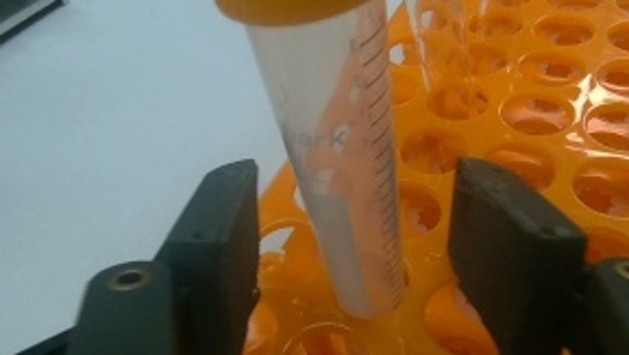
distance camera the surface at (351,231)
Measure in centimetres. 7.9 centimetres
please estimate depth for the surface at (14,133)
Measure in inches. 10.6 inches
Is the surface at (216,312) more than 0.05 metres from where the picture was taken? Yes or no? Yes
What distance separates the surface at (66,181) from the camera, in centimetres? 23.1 centimetres
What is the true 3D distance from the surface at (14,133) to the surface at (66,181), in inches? 2.6 inches
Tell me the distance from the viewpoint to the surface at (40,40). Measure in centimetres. 34.6 centimetres
